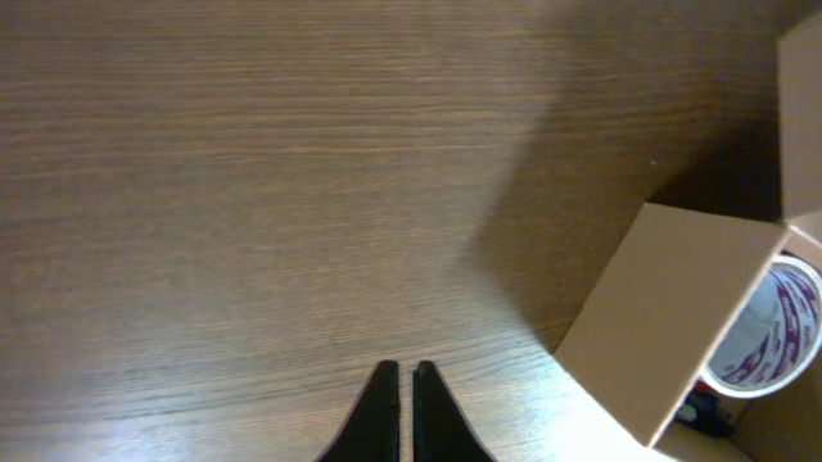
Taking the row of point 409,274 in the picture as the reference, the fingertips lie below it.
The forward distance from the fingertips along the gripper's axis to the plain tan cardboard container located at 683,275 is 13.7 cm.
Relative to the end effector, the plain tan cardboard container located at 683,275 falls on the right.
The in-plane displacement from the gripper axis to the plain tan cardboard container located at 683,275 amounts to 16.0 cm right and 5.8 cm down.
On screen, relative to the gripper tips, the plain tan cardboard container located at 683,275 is higher.
